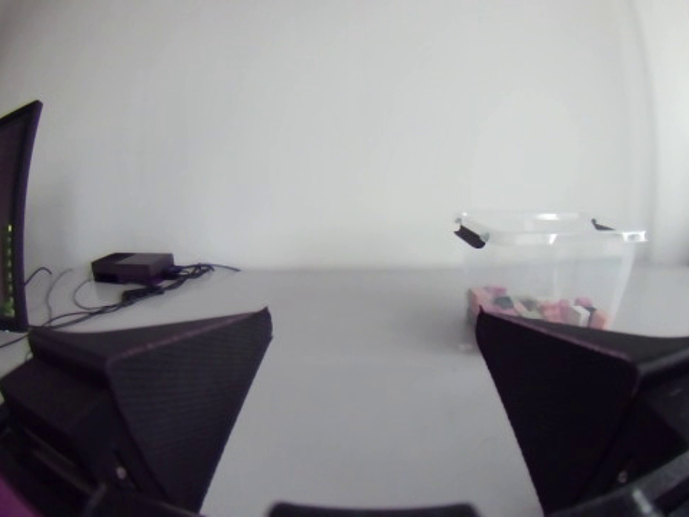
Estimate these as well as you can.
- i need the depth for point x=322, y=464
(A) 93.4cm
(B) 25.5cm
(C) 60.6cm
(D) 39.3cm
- B
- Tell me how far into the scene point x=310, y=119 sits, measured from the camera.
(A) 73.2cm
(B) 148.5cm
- A
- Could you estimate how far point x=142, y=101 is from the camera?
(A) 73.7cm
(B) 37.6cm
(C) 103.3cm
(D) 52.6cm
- A
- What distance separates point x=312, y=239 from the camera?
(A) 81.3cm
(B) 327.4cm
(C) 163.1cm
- A
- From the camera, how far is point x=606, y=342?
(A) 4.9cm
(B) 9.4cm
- A
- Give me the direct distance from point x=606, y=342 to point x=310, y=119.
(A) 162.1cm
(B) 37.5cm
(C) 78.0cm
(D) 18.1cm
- C
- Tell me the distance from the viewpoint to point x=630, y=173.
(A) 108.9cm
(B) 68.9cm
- B
